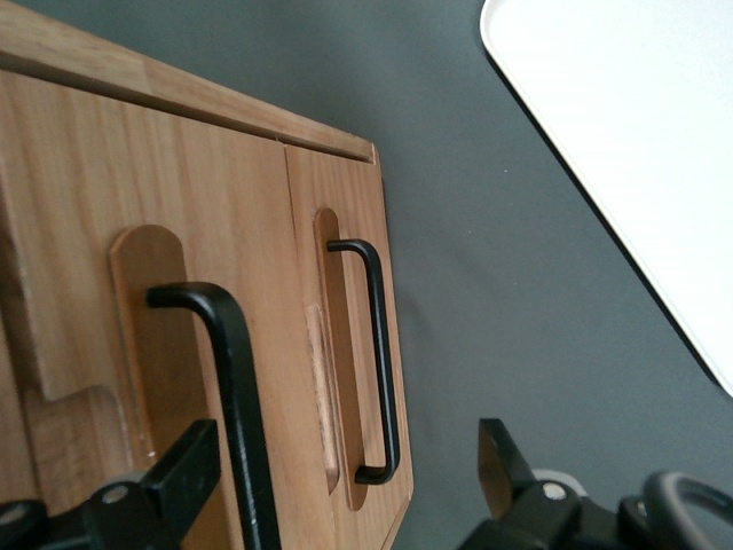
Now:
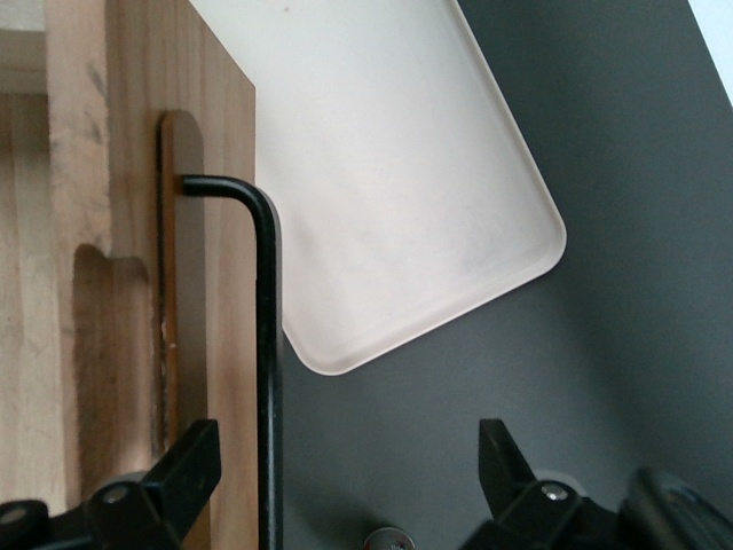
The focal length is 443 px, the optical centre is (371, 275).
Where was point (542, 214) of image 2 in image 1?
out of view
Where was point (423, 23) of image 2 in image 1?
out of view
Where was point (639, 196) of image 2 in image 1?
out of view
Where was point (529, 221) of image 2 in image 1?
out of view
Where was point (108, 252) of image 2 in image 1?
moved
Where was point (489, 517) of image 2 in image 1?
on the gripper
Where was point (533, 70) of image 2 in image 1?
out of view
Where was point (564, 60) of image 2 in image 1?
out of view
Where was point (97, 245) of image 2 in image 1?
moved
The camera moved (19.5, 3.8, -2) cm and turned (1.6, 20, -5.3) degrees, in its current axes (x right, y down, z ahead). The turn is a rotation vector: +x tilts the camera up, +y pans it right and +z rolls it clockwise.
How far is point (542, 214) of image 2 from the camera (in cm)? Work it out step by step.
Match in image 1: out of view, so can't triangulate
Depth ~ 39.9 cm
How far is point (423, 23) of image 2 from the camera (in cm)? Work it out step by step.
Match in image 1: out of view, so can't triangulate
Depth ~ 38.2 cm
